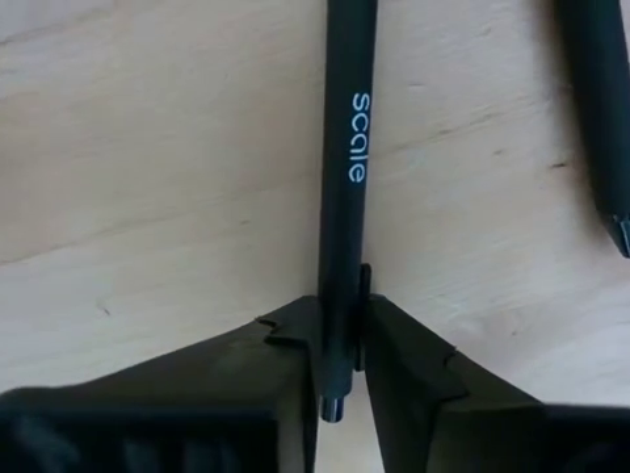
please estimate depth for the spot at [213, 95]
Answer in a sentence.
The range from the camera to the spot at [213, 95] is 9.4 cm.
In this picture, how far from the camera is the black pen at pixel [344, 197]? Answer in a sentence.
From the lens, the black pen at pixel [344, 197] is about 9.6 cm away.
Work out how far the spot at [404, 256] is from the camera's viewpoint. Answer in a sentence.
From where the picture was taken, the spot at [404, 256] is about 10.5 cm away.
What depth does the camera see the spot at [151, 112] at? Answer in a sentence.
The camera sees the spot at [151, 112] at a depth of 9.4 cm.
